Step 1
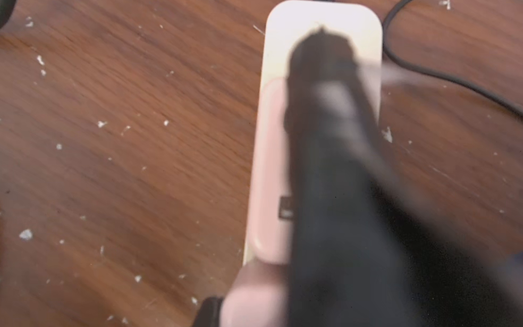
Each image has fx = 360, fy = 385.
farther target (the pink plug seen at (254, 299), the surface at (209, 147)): The surface at (209, 147).
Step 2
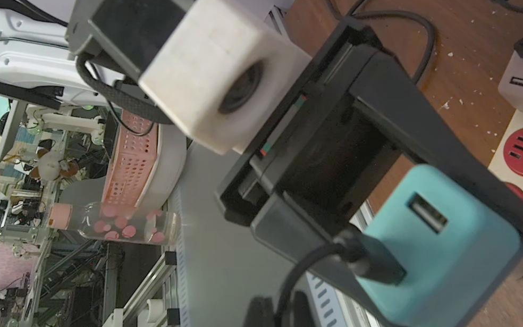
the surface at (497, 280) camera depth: 117 mm.
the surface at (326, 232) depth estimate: 131 mm.
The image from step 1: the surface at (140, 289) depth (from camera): 138 mm.
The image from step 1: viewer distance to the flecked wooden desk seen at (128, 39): 143 mm.
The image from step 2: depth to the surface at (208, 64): 96 mm.
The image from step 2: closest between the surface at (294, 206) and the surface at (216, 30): The surface at (216, 30).
